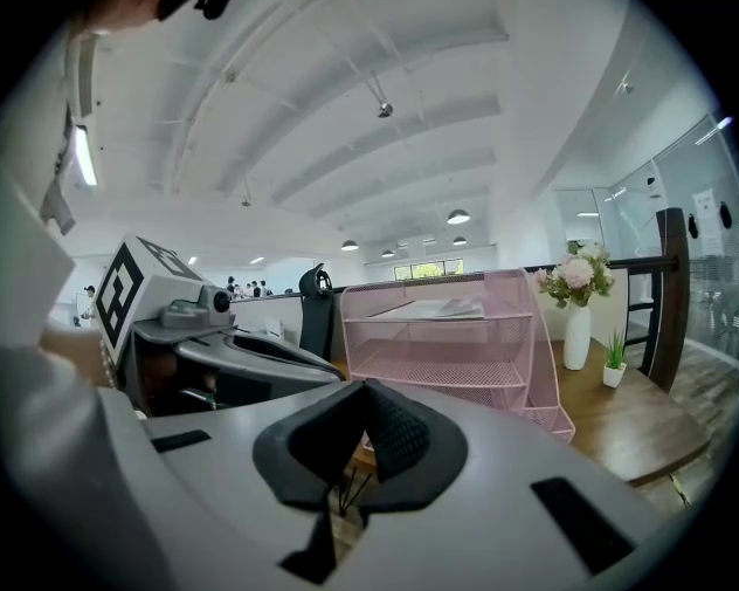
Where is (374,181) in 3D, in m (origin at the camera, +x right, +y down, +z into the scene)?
(0.132, -2.726, 3.797)

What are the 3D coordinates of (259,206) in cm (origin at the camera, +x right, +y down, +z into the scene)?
(-307.7, -247.0, 411.7)

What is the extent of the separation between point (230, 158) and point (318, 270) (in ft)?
11.678

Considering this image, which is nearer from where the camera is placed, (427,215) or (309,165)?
(309,165)

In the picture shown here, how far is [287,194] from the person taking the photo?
3842mm

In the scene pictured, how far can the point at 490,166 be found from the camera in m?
2.977

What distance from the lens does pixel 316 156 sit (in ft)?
9.369

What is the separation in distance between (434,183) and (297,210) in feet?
12.504

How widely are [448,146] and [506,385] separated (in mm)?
4134

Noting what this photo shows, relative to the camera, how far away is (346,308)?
25.5cm

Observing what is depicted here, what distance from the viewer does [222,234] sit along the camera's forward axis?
370.0 centimetres

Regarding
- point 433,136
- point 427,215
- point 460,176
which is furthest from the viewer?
point 427,215

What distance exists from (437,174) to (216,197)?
527.0cm

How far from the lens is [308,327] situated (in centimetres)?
87.3

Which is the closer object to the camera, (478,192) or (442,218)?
(478,192)

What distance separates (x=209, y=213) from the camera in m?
3.256

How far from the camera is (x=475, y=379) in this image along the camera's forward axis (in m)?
0.180

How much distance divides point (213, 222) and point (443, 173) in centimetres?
580.1

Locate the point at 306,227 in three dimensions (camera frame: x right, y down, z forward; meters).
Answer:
(-2.062, -2.236, 5.410)

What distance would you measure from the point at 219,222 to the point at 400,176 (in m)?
4.712

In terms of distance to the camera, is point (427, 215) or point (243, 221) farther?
point (427, 215)

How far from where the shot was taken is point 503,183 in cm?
280.3

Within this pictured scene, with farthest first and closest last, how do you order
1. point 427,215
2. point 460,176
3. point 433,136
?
point 427,215 > point 460,176 > point 433,136
